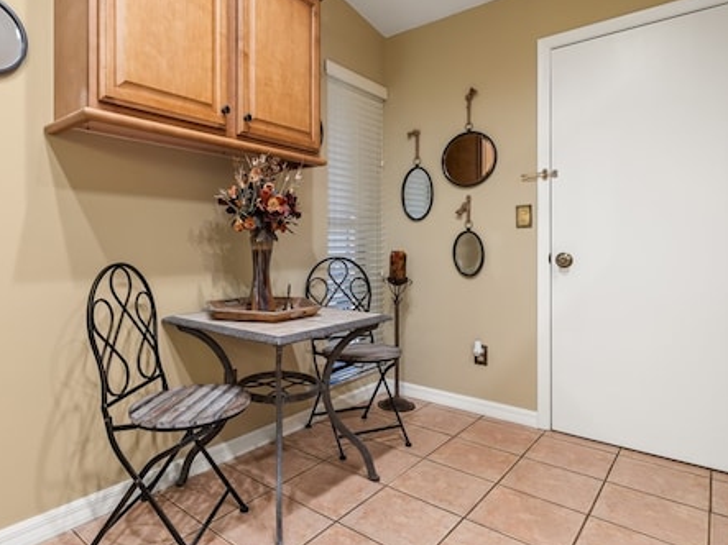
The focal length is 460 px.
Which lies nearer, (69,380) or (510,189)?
(69,380)

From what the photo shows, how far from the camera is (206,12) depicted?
1.74 m

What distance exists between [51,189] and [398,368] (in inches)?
91.8

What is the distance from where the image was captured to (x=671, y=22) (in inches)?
99.4

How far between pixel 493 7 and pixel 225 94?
78.0 inches

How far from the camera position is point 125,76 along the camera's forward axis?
4.83 feet

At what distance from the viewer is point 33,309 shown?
59.9 inches

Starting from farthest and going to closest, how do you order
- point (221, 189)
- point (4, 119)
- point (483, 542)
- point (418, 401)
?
point (418, 401) > point (221, 189) > point (483, 542) > point (4, 119)

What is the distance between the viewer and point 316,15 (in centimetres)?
227

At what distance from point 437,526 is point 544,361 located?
1.36m

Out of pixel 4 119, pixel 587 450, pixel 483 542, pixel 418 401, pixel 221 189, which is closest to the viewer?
pixel 4 119

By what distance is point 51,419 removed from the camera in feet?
5.15

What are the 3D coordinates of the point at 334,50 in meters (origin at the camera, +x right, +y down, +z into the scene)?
(-0.21, -1.40, 2.96)

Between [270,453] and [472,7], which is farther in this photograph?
[472,7]

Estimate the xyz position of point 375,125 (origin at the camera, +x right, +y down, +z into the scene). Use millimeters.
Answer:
(58, -1047, 3384)

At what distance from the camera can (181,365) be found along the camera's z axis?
6.67 ft

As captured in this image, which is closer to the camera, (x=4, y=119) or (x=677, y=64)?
(x=4, y=119)

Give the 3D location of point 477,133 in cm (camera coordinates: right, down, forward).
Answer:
(68, -86, 303)

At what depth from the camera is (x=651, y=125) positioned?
255 cm

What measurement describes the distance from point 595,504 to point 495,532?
539 millimetres

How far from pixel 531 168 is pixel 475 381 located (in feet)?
4.45

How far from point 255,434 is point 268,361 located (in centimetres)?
39

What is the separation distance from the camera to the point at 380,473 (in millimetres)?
2205
